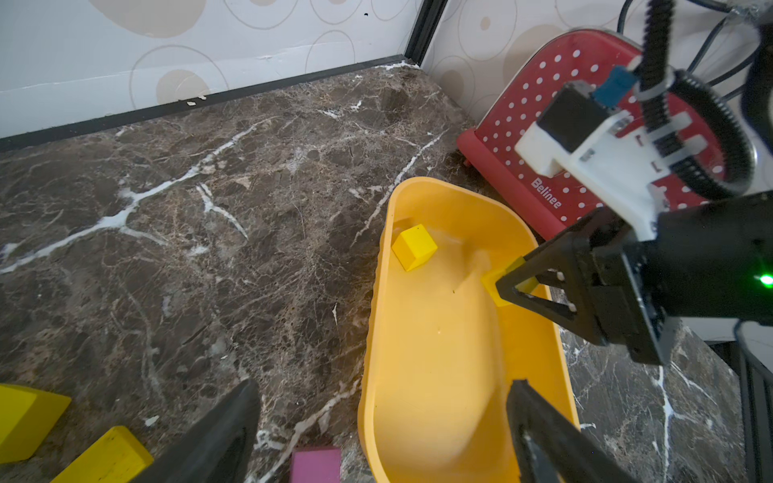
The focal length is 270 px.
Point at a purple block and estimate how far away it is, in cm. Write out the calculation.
Position in the image: (315, 463)
Edge pixels: (290, 465), (340, 465)
Size in the image = 340 - 290 = 50 px
Physical size ≈ 3.0 cm
Distance from the camera = focal length × physical size / size in the image = 270 × 3.0 / 50 = 16.2 cm
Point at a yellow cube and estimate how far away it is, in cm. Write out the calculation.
Position in the image: (414, 247)
Edge pixels: (397, 257), (431, 236)
Size in the image = √((431 - 397)² + (257 - 236)²) = 40 px
Physical size ≈ 4.0 cm
Distance from the camera = focal length × physical size / size in the image = 270 × 4.0 / 40 = 27.0 cm
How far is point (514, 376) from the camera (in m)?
0.255
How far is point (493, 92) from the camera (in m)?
0.509
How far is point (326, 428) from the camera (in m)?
0.203
